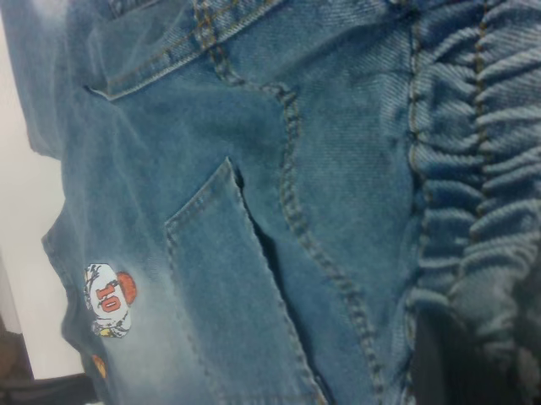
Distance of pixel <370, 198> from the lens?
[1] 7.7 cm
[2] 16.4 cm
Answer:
2
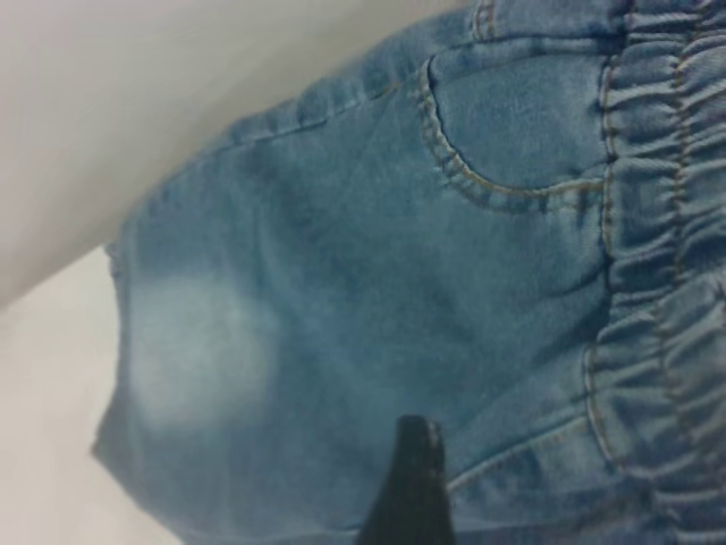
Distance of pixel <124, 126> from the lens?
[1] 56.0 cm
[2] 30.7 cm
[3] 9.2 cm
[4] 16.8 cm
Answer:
1
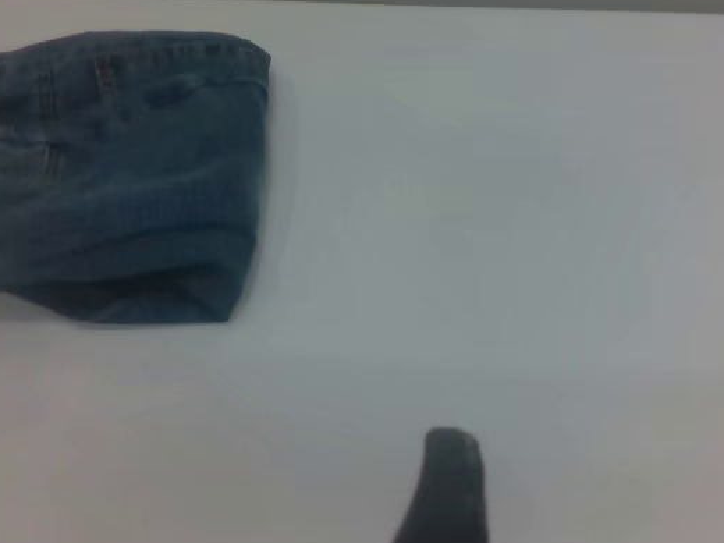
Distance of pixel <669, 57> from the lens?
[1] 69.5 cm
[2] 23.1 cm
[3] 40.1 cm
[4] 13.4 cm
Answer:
1
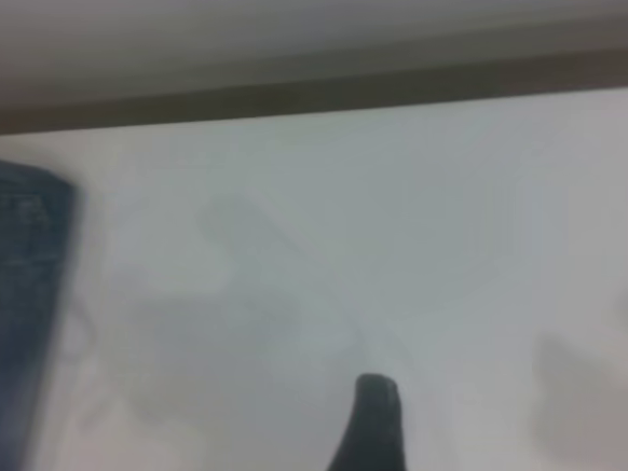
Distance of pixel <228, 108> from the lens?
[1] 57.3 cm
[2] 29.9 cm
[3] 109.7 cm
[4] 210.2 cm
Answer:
1
